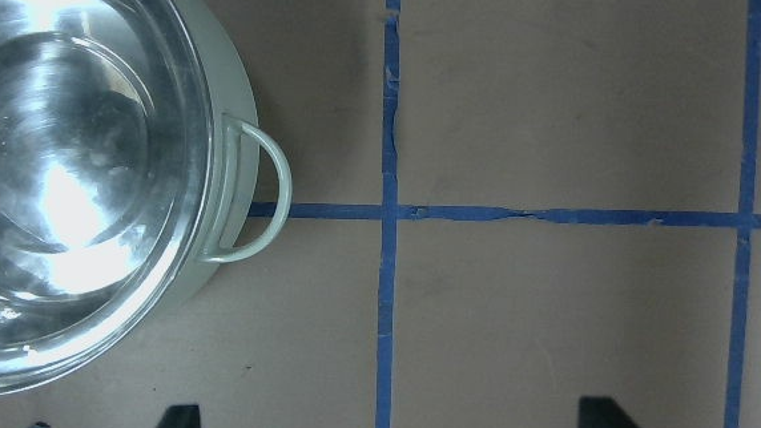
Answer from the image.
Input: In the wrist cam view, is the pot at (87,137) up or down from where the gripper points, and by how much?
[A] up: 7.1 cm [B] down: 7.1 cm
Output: [A]
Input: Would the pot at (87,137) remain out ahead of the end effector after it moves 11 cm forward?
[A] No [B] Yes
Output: [B]
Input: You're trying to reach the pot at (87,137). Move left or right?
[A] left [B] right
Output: [A]
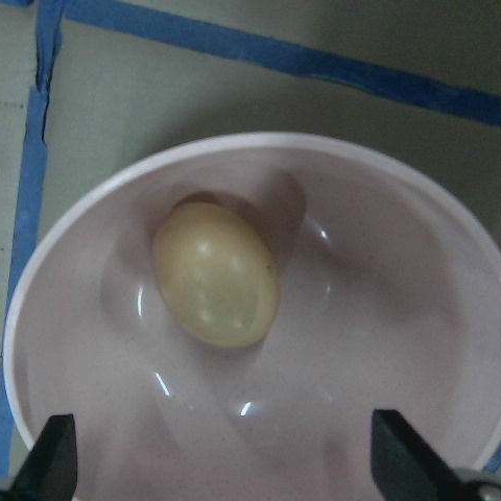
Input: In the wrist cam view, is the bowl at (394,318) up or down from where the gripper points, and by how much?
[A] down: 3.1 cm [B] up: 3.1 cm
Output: [B]
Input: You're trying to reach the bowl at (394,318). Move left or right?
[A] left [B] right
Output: [B]
